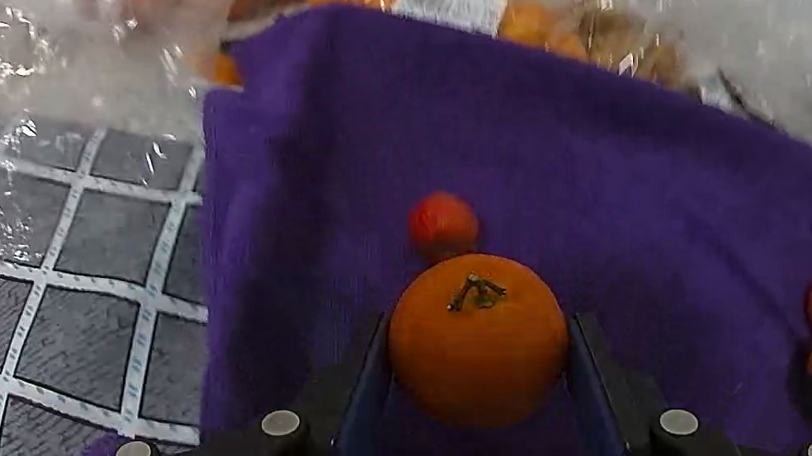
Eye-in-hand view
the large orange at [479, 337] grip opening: 3.9 cm
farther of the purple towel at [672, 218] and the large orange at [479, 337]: the purple towel
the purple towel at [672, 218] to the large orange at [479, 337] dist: 16.1 cm
